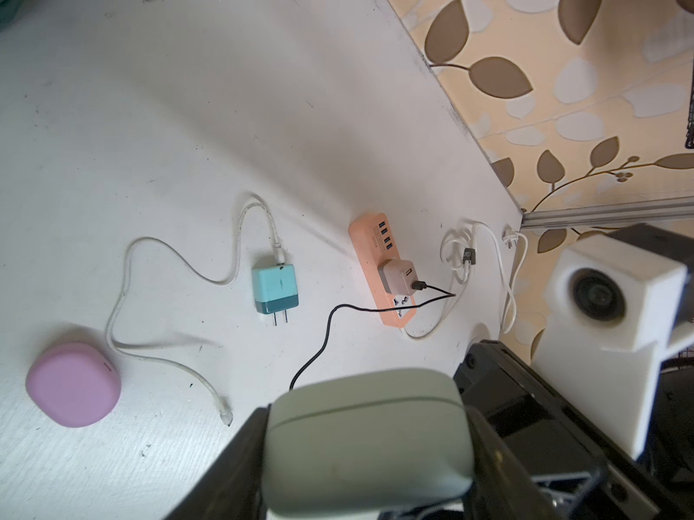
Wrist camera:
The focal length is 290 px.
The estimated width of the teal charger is 0.044 meters.
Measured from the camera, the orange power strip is 0.385 meters away.
